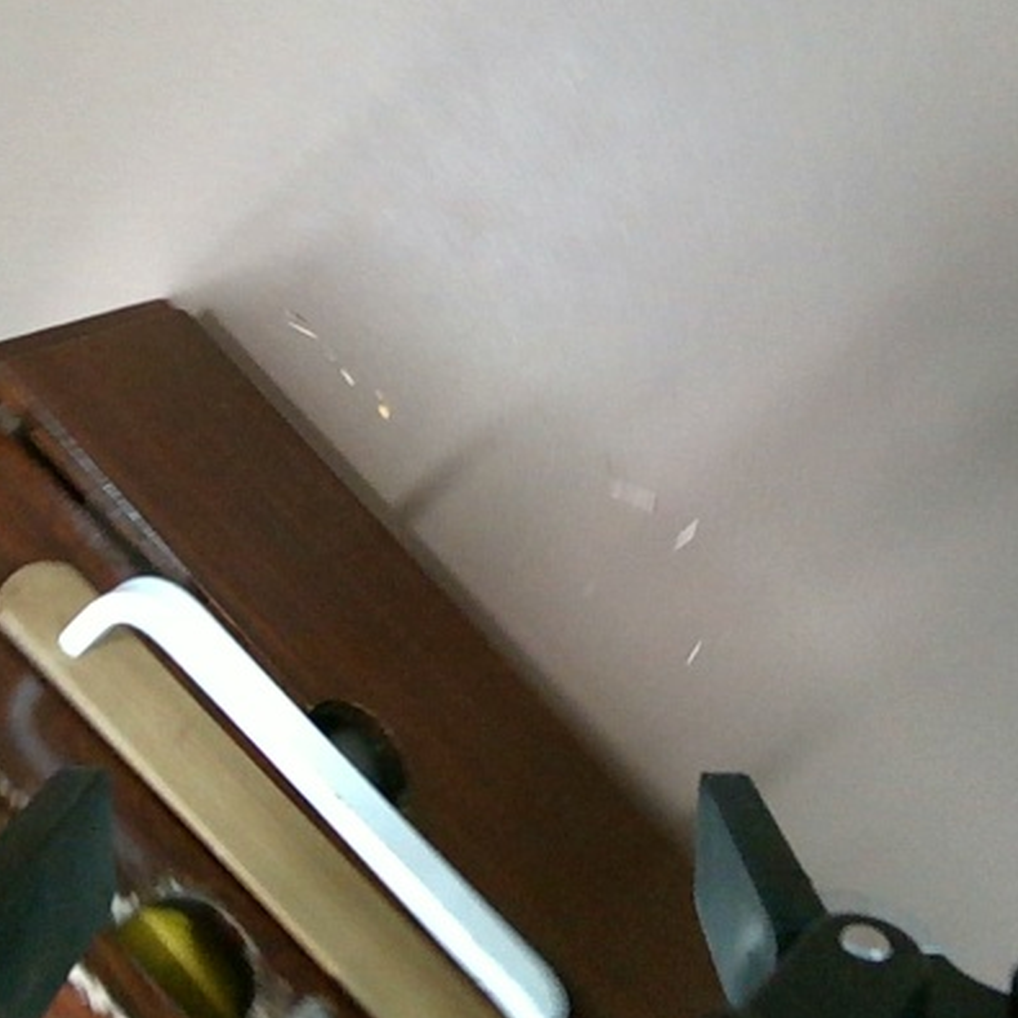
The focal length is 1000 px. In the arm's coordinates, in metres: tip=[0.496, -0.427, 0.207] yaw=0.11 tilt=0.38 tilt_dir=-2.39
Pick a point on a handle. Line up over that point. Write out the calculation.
Handle: pixel (320, 782)
Where the gripper would land: (622, 410)
Error right in the image: about -0.048 m
Error up in the image: about -0.052 m
Image right, in the arm's axes = (cos(yaw), sin(yaw)) = (cos(0.11), sin(0.11)) = (0.994, 0.110)
Image up, in the arm's axes = (-sin(yaw), cos(yaw)) = (-0.110, 0.994)
Move = error right * image right + error up * image up = -0.048 * (0.994, 0.110) + (-0.052) * (-0.110, 0.994) = (-0.042, -0.057) m
Goal = tip + move = (0.496, -0.427) + (-0.042, -0.057) = (0.454, -0.484) m
Length of the move = sqrt((-0.042)^2 + (-0.057)^2) = 0.071 m
Lined up to begin with (within 0.02 m)? 0.071 >= 0.02, so no
